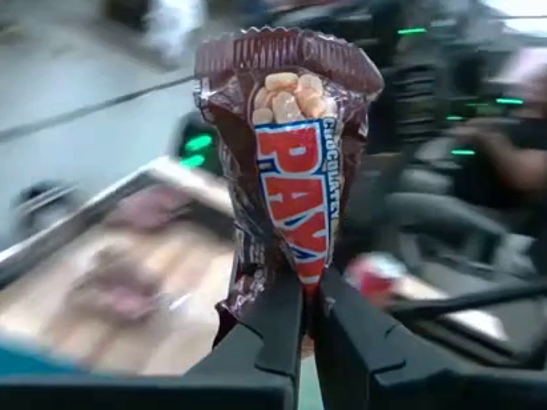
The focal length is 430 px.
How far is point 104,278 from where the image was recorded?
0.547 meters

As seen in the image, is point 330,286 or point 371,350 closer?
point 371,350

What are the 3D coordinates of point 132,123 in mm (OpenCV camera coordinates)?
(-1049, -607, 3203)

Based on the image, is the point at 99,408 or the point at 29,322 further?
the point at 29,322

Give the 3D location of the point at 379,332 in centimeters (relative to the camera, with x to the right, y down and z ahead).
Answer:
(1.8, 2.1, 7.1)

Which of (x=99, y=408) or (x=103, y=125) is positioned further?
(x=103, y=125)

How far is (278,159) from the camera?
96 millimetres

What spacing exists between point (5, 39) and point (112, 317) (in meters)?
4.060

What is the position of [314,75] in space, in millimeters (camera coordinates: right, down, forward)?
(10, -30, 102)

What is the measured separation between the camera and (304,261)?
97 mm

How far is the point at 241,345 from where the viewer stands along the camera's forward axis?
0.216ft

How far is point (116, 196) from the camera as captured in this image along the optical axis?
0.693 metres

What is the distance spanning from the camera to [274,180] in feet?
0.317

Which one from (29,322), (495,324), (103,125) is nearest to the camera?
(29,322)

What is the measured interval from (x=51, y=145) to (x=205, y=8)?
10.879 ft

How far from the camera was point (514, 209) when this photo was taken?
2034mm

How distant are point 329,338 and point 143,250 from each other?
1.909 feet

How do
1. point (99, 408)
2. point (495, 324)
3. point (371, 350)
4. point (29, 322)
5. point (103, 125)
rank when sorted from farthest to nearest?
point (103, 125)
point (495, 324)
point (29, 322)
point (371, 350)
point (99, 408)

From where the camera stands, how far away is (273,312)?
0.257ft

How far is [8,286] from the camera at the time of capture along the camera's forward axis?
481 mm

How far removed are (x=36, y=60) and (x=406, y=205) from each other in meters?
3.149

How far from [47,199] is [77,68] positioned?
3631mm

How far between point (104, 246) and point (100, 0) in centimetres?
528.3
